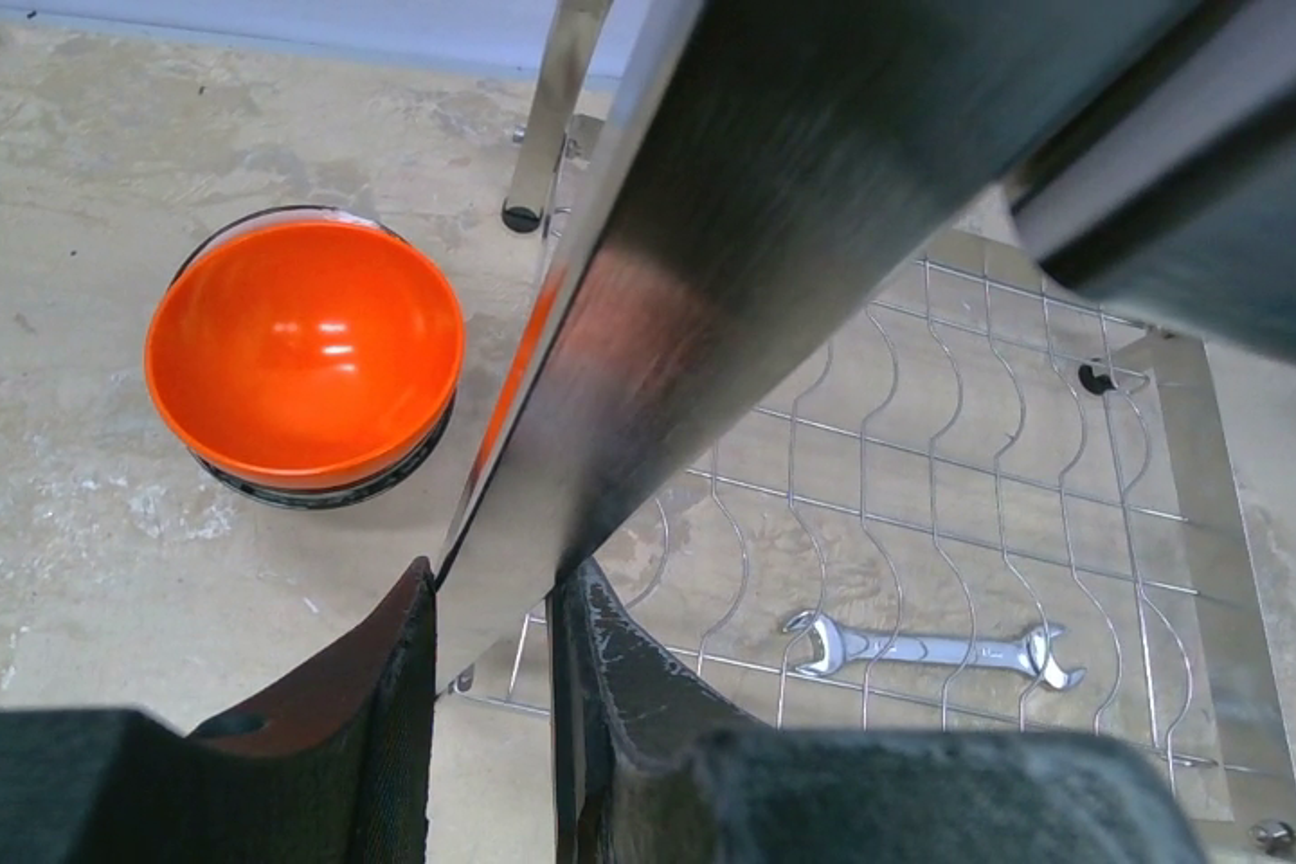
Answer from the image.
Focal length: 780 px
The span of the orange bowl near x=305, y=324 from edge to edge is 4.3in.
